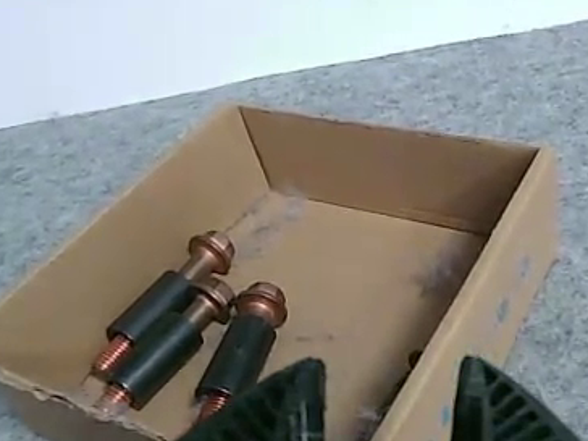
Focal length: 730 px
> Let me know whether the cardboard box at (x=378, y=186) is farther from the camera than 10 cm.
Yes.
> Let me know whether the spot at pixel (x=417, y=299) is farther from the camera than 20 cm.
Yes.
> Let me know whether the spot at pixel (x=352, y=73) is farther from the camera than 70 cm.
No.
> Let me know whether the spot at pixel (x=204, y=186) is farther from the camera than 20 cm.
Yes.
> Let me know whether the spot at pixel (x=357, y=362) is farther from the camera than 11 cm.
Yes.
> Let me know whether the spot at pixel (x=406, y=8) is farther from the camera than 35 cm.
Yes.
